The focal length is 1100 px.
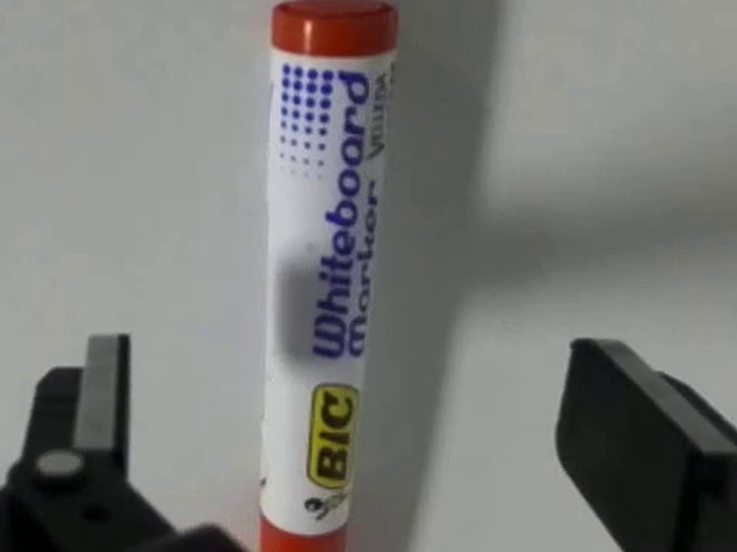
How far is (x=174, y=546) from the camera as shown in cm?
10.1

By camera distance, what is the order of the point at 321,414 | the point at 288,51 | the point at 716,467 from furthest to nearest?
the point at 321,414
the point at 288,51
the point at 716,467

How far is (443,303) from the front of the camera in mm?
217

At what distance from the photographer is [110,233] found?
0.203 meters

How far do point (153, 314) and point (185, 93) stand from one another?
45 mm

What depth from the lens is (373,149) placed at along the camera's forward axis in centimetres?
18.7

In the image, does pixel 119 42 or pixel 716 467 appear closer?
pixel 716 467

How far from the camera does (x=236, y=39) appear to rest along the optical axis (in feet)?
0.626

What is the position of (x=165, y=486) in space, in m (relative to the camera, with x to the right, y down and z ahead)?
(-0.043, 0.045, 0.228)

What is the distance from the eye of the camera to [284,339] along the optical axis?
19.9 cm

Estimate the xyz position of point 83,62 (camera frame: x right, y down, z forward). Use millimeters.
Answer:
(-50, -38, 189)

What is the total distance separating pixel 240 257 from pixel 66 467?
0.095 metres

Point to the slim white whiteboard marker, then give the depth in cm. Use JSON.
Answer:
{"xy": [326, 296], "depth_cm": 19.5}

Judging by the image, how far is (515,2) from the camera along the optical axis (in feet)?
0.638

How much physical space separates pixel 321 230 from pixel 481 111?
37 millimetres

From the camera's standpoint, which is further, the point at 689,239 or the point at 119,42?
the point at 689,239

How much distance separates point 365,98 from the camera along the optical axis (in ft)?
0.602

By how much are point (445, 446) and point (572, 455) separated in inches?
2.29
